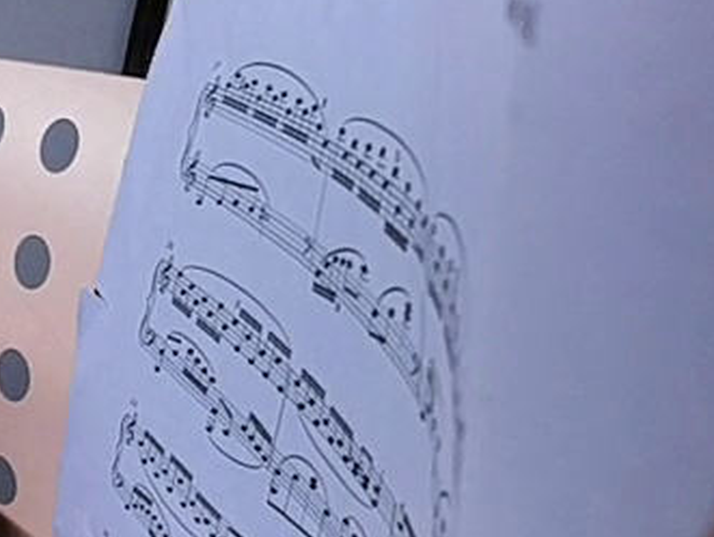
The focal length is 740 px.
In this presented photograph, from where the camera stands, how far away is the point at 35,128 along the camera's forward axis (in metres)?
0.250

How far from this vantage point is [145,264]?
0.212 m

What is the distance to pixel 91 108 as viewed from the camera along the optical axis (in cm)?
23.6

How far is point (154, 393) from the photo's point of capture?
0.670 feet
